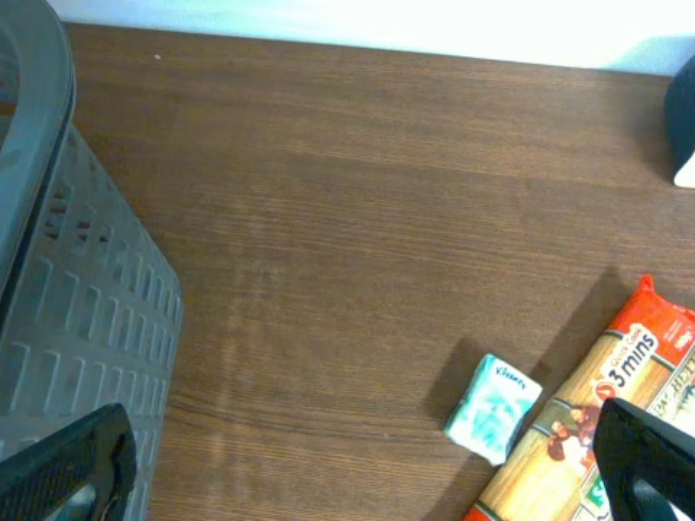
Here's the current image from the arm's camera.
Along the line the hand is pointing, how far ahead of the fingertips does the grey basket at pixel (42, 310) lie? (in cm)

9.3 centimeters

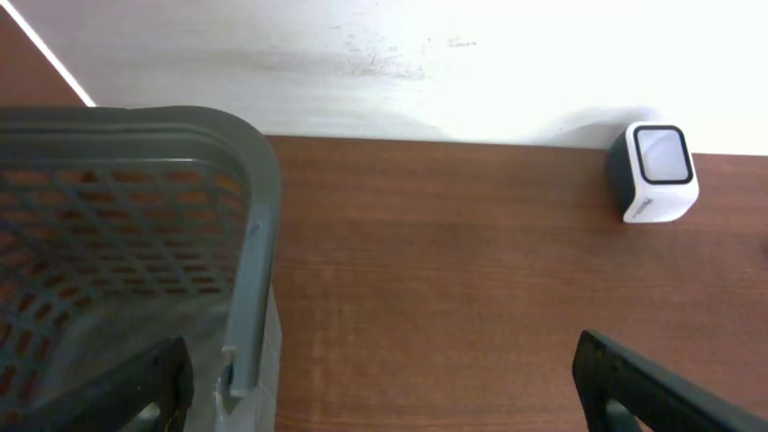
Along the line the hand is pointing, how far ahead of the fingertips does the grey basket at pixel (139, 191) lie? (in cm)

19.4 centimeters

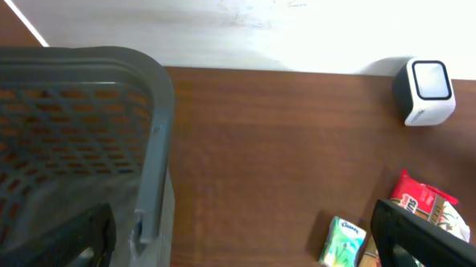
Along the line the hand is pointing, how far ahead of the fingertips does the grey basket at pixel (80, 101) lie? (in cm)

18.8 centimeters

